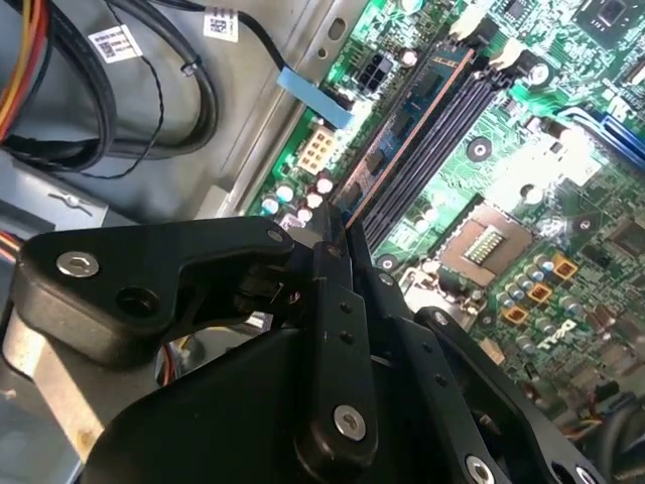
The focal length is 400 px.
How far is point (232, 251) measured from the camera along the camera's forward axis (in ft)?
0.306

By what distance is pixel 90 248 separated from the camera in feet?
0.241

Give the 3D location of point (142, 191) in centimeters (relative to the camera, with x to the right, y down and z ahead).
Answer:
(-9.6, -2.7, 21.3)

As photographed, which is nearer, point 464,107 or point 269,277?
point 269,277

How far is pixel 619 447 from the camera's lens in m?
0.199

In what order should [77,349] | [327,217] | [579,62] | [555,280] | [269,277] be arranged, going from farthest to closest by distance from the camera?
[555,280] > [579,62] > [327,217] > [269,277] > [77,349]

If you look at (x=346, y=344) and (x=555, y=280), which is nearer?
(x=346, y=344)

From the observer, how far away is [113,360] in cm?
6.5

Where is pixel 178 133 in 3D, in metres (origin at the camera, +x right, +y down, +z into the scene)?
(-0.072, -0.055, 0.201)

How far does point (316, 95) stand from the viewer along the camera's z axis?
16.2 cm

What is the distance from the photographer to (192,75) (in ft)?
0.614

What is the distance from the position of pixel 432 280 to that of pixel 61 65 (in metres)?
0.213

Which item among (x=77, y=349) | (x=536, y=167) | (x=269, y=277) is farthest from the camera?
(x=536, y=167)

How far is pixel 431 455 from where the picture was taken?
2.62 inches

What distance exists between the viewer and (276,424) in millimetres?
65

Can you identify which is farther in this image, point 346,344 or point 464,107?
point 464,107

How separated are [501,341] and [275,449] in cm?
22.3

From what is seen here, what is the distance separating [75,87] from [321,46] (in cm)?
11.8

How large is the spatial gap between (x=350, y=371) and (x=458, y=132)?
5.61 inches

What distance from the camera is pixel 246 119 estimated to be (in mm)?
196

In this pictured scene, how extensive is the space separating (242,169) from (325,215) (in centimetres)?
7.4

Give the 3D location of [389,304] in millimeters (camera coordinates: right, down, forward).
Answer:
(19, 18, 112)

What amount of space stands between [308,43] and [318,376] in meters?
0.158
